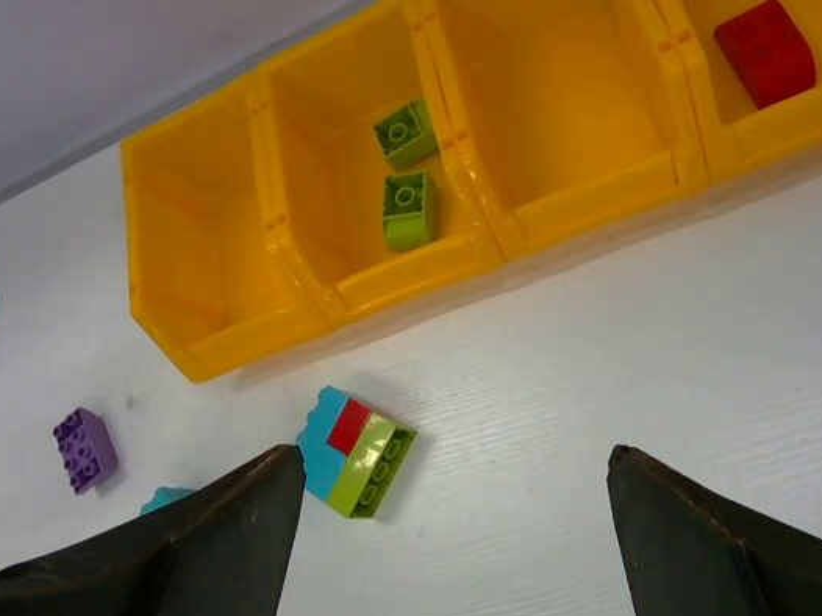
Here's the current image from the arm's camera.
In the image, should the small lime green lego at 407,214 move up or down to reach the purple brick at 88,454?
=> down
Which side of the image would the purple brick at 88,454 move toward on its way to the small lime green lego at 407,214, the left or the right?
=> right
